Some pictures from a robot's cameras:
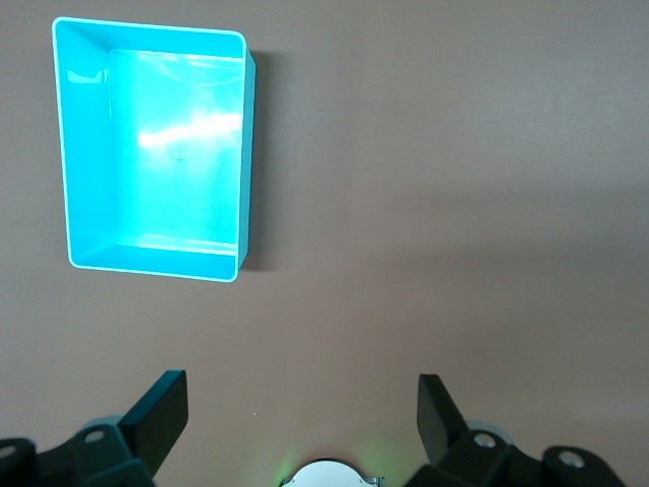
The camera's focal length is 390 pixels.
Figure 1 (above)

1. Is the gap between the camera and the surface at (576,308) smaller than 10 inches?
Nope
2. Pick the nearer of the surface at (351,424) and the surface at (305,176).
The surface at (305,176)
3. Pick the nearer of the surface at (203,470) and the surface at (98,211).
The surface at (98,211)
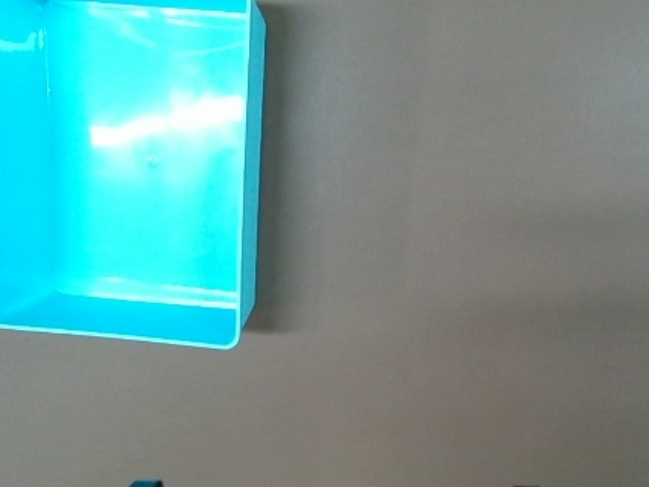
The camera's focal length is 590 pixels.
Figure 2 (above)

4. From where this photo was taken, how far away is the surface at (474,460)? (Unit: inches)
25.4 inches
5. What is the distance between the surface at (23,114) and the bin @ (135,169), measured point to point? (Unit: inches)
4.4 inches
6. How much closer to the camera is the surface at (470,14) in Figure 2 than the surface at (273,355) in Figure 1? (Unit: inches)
4.3 inches
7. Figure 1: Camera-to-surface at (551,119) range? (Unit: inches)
22.6 inches
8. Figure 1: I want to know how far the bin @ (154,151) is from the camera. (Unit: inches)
23.9 inches
